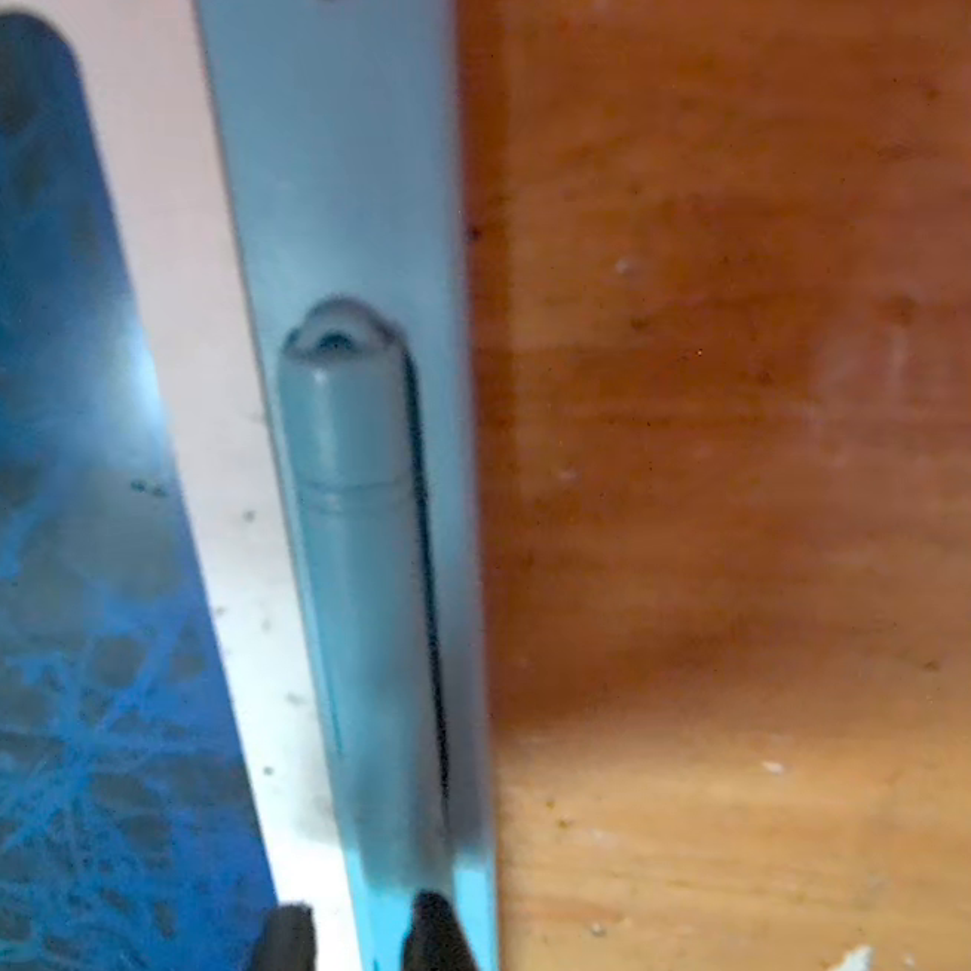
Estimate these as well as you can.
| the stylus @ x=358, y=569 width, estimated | 0.011 metres |
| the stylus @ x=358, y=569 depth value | 0.083 metres |
